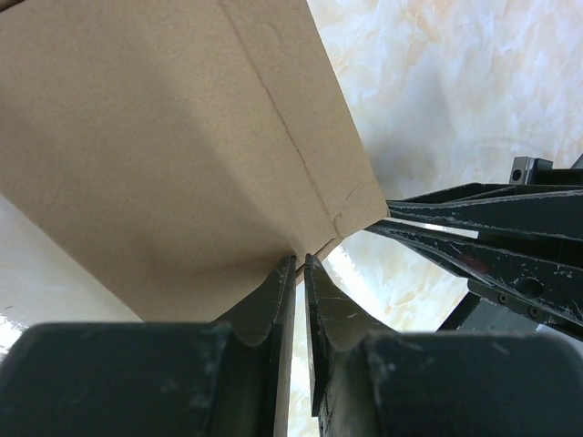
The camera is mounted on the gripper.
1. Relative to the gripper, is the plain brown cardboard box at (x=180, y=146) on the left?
Yes
